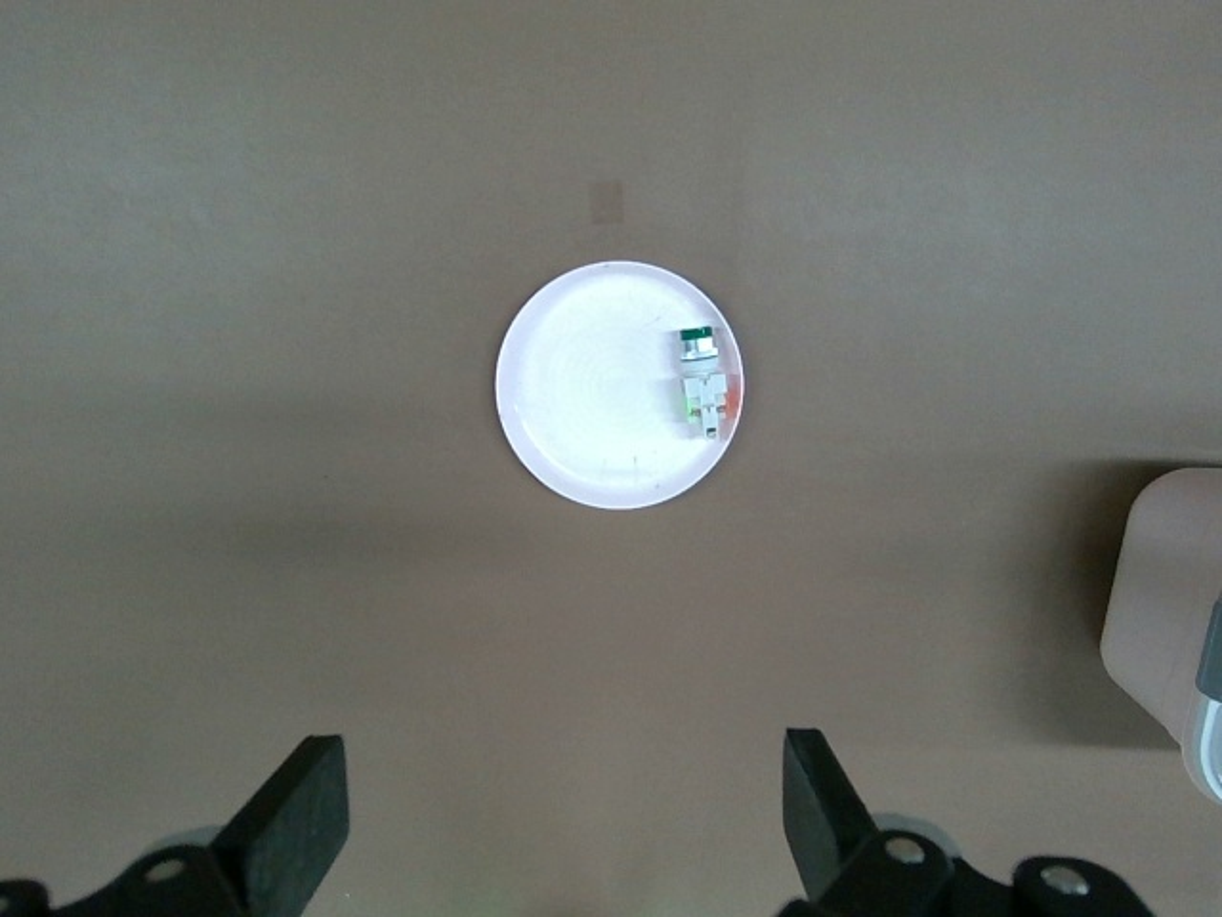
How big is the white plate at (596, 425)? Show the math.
Real size ≈ 18.6 cm
Edges: (619, 262), (619, 509)
Size in the image = 509 - 262 = 247 px
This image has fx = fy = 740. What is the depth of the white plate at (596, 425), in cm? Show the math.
Depth = focal length · real size / size in the image = 740 · 18.6 / 247 = 55.7 cm
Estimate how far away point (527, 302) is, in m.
0.543
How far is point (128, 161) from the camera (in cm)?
52.8
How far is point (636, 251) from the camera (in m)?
0.547
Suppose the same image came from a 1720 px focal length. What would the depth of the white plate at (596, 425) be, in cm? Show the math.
Depth = focal length · real size / size in the image = 1720 · 18.6 / 247 = 129.5 cm
